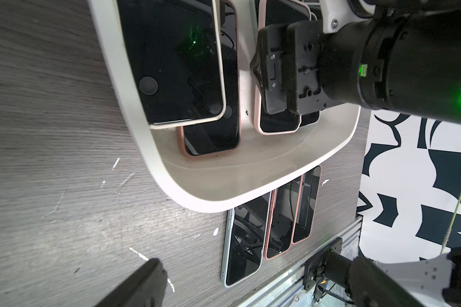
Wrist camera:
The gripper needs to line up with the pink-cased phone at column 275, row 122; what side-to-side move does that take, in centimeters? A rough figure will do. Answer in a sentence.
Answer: The lateral shift required before the jaws line up with the pink-cased phone at column 275, row 122 is 3cm right.
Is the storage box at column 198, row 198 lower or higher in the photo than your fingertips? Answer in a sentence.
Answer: The storage box at column 198, row 198 is higher in the photo.
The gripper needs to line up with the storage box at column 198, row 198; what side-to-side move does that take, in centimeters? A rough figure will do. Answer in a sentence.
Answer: The lateral shift required before the jaws line up with the storage box at column 198, row 198 is 4cm left.
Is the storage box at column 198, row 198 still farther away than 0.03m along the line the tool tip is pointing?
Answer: yes
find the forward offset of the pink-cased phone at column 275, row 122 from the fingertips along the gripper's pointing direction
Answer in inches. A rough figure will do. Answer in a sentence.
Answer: Depth-wise, along the approach, the pink-cased phone at column 275, row 122 lies in front of the fingers by 8in.
